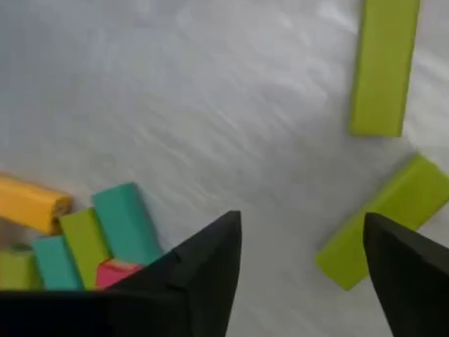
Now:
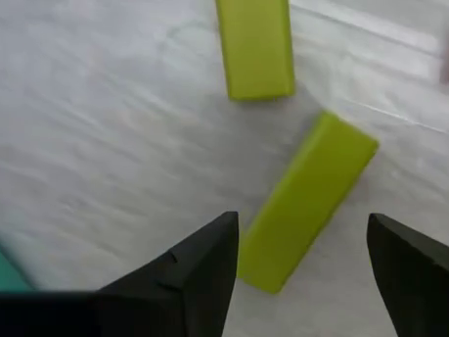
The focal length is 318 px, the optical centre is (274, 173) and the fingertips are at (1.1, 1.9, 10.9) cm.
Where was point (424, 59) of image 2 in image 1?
out of view
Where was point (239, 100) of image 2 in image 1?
[356, 133]
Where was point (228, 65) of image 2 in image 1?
[355, 106]
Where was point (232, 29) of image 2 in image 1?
[365, 81]
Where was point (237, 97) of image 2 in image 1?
[355, 131]
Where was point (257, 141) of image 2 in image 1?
[358, 167]
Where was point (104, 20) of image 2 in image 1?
[272, 56]
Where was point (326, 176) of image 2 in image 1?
[411, 205]
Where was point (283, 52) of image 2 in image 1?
[400, 103]
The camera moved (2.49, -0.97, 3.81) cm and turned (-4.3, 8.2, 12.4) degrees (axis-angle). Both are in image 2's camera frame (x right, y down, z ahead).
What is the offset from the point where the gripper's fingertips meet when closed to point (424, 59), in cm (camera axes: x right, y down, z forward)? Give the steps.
Same point in image 1: out of view, so can't triangulate
Depth ~ 12.6 cm
Right of the camera = (x - centre x) * depth / focal length = (424 - 274) * 12.6 / 318 = 5.9 cm
Down from the camera = (y - centre y) * depth / focal length = (59 - 173) * 12.6 / 318 = -4.5 cm
From the fingertips = (right, down, depth) - fingertips = (5.9, -4.5, 12.6) - (1.1, 1.9, 10.9) = (4.8, -6.4, 1.7) cm
Between the fingers? no
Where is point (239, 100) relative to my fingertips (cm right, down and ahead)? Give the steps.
Same point in image 1: (356, 133)
Lens distortion: small
Without the rotation = (356, 133) rotated by (4.3, -8.2, -12.4) degrees = (297, 98)
Disparity in x = 297 - 239 = 58 px
Pixels from centre = 297 - 274 = 23 px
Depth = (focal length * move right - pixels from centre * move ahead) / disparity = (318 * 2.49 - 23 * 3.81) / 58 = (791.82 - 87.63) / 58 = 704.19 / 58 = 12.1 cm
Right of the camera = (x - centre x) * depth / focal length = (239 - 274) * 12.1 / 318 = -1.3 cm
Down from the camera = (y - centre y) * depth / focal length = (100 - 173) * 12.1 / 318 = -2.8 cm
From the fingertips = (right, down, depth) - fingertips = (-1.3, -2.8, 12.1) - (1.1, 1.9, 10.9) = (-2.4, -4.7, 1.2) cm
Between the fingers? no
